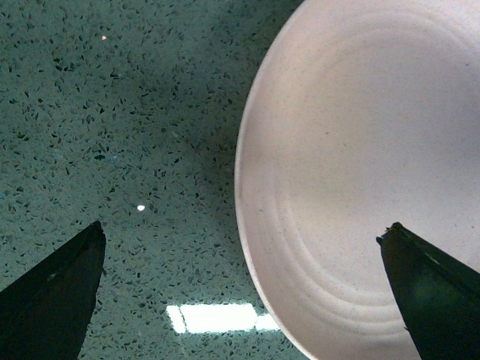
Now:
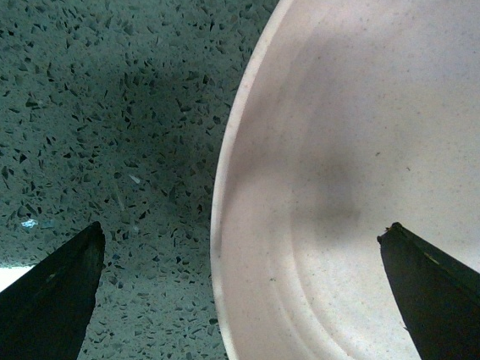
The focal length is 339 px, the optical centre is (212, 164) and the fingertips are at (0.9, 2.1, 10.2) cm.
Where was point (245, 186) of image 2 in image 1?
[250, 140]
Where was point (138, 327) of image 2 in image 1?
[164, 246]
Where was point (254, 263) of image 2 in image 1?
[250, 198]
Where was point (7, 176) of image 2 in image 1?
[89, 122]
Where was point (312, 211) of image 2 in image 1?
[287, 167]
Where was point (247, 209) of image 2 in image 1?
[251, 162]
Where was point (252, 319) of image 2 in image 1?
[251, 237]
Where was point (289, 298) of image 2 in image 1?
[271, 226]
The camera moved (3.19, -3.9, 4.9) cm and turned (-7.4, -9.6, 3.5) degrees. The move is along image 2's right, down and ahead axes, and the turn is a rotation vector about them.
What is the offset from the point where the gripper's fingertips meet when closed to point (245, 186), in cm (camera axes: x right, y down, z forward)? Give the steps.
Same point in image 1: (250, 140)
Lens distortion: small
With the camera's turn undone = (250, 140) rotated by (7.4, 9.6, -3.5) degrees = (307, 89)
Disparity in y = 89 - 186 = -97 px
Pixels from centre = 89 - 164 = -75 px
Depth = (focal length * move down - pixels from centre * move ahead) / disparity = (339 * (-3.9) - (-75) * 4.9) / (-97) = (-1322.1 - (-367.5)) / (-97) = -954.6 / (-97) = 9.8 cm
Right of the camera = (x - centre x) * depth / focal length = (245 - 212) * 9.8 / 339 = 1.0 cm
Down from the camera = (y - centre y) * depth / focal length = (186 - 164) * 9.8 / 339 = 0.6 cm
From the fingertips = (right, down, depth) - fingertips = (1.0, 0.6, 9.8) - (0.9, 2.1, 10.2) = (0.1, -1.5, -0.4) cm
Is that point where the fingertips would close? maybe
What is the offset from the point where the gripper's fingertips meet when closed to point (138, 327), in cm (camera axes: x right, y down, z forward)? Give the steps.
Same point in image 1: (164, 246)
Lens distortion: small
With the camera's turn undone = (164, 246) rotated by (7.4, 9.6, -3.5) degrees = (225, 201)
Disparity in y = 201 - 327 = -126 px
Pixels from centre = 201 - 164 = 37 px
Depth = (focal length * move down - pixels from centre * move ahead) / disparity = (339 * (-3.9) - 37 * 4.9) / (-126) = (-1322.1 - 181.3) / (-126) = -1503.4 / (-126) = 11.9 cm
Right of the camera = (x - centre x) * depth / focal length = (138 - 212) * 11.9 / 339 = -2.6 cm
Down from the camera = (y - centre y) * depth / focal length = (327 - 164) * 11.9 / 339 = 5.7 cm
From the fingertips = (right, down, depth) - fingertips = (-2.6, 5.7, 11.9) - (0.9, 2.1, 10.2) = (-3.5, 3.6, 1.7) cm
Is that point where the fingertips would close? no
